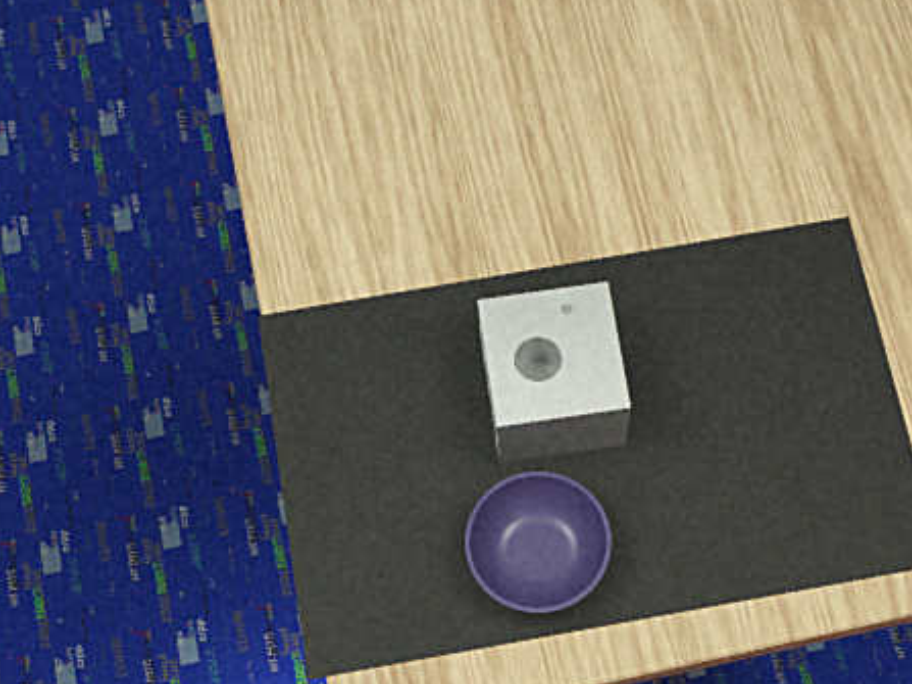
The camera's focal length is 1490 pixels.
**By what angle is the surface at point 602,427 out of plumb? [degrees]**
0

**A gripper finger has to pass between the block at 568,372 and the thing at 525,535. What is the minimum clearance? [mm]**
19

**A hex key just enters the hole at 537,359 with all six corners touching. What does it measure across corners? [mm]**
32

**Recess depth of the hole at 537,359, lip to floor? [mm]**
43

